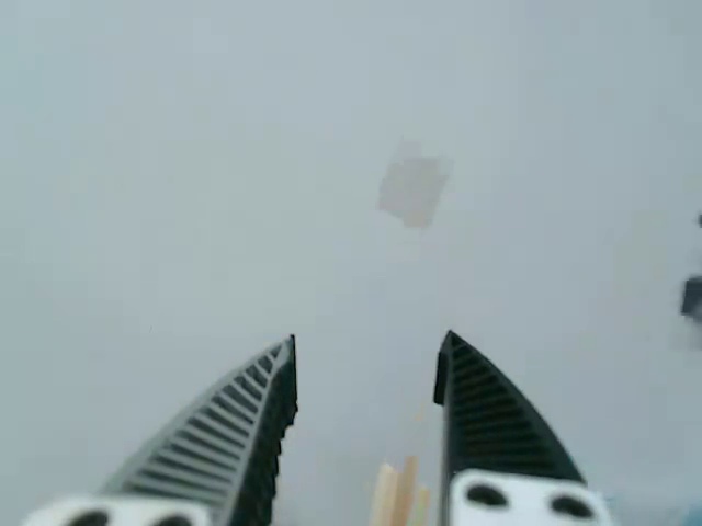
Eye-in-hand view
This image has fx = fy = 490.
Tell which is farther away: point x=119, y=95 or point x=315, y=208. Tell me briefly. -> Point x=315, y=208 is more distant.
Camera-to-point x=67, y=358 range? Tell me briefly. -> Around 351 millimeters.
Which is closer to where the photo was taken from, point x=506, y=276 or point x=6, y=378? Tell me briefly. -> Point x=6, y=378 sits closer.
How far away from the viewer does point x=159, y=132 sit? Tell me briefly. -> Somewhere near 347 millimeters.
